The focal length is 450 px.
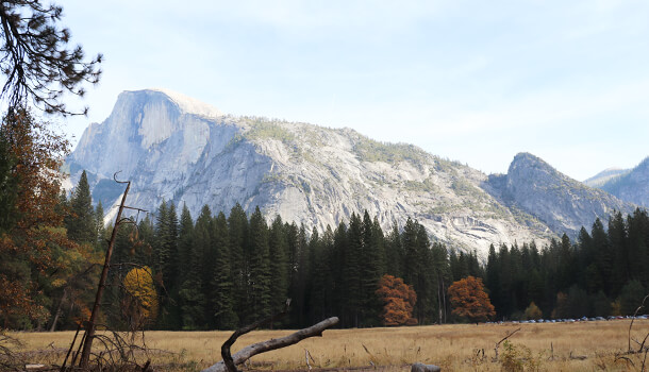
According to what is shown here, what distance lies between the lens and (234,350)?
25891mm

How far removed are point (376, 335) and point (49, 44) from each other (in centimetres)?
3804

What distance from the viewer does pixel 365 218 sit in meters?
78.7

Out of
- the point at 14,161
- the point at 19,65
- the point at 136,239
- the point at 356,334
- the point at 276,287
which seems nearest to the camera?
the point at 136,239

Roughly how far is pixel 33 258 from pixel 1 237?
2.76 m

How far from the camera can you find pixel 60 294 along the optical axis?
178 feet

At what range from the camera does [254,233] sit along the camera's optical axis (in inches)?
3127

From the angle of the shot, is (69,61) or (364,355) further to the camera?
(364,355)

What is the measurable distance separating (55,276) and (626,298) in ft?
271

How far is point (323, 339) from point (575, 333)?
19.5 meters

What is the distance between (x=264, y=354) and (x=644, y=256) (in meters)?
77.1

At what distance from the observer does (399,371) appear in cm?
1505

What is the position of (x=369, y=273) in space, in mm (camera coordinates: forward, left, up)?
(73062, -7408, -14379)

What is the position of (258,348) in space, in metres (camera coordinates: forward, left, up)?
(5.41, 0.81, -1.97)

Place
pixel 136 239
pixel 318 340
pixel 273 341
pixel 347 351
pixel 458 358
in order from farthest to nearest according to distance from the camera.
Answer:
pixel 318 340
pixel 347 351
pixel 458 358
pixel 136 239
pixel 273 341

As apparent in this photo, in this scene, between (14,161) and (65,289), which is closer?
(65,289)

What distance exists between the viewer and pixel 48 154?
21.5 m

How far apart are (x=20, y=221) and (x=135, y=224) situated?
18.7 metres

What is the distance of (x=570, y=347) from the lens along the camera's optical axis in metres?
23.6

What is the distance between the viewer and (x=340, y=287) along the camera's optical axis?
76062mm

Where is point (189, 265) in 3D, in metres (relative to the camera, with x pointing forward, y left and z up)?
(73.94, 22.31, -13.14)

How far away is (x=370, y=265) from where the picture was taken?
7331 cm

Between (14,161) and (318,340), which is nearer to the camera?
(14,161)
